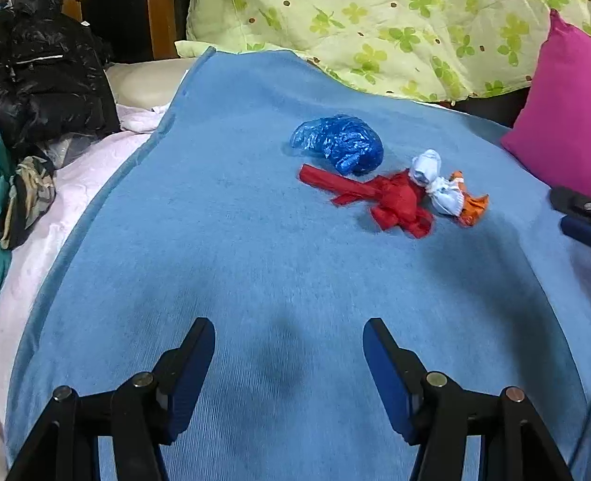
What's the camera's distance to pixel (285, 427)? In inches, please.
6.4
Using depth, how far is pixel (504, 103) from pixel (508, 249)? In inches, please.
27.4
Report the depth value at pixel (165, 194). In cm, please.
31.7
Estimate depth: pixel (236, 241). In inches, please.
10.6
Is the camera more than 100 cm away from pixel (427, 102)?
no
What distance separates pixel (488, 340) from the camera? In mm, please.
199
